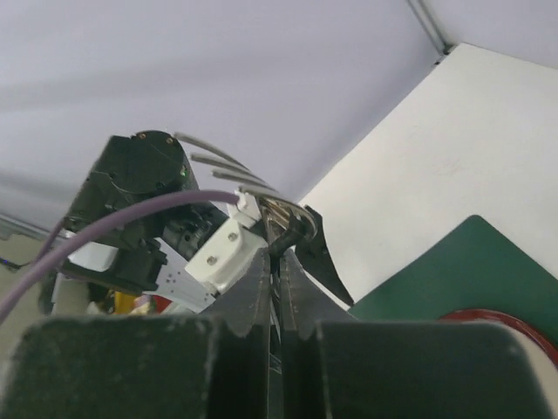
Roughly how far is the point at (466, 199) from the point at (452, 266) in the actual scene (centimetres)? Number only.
12.5
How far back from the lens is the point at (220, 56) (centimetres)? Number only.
74.0
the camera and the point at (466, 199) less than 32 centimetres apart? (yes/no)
no
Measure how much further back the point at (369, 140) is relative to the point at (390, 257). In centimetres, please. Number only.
19.7
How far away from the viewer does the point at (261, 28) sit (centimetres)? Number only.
72.7
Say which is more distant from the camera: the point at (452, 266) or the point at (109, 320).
point at (452, 266)
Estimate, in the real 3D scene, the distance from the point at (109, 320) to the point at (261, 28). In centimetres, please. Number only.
80.4
